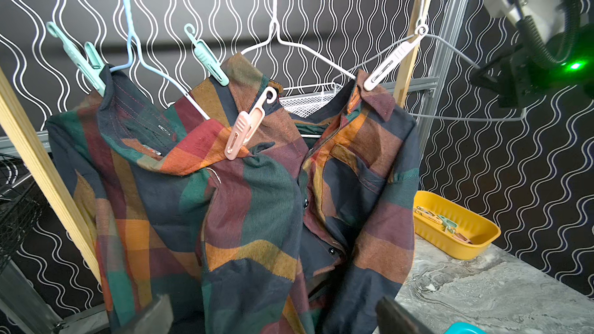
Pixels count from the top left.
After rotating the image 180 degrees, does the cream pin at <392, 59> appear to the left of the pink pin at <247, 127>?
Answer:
Yes.
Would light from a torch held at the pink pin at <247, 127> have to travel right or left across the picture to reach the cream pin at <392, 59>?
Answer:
Right.
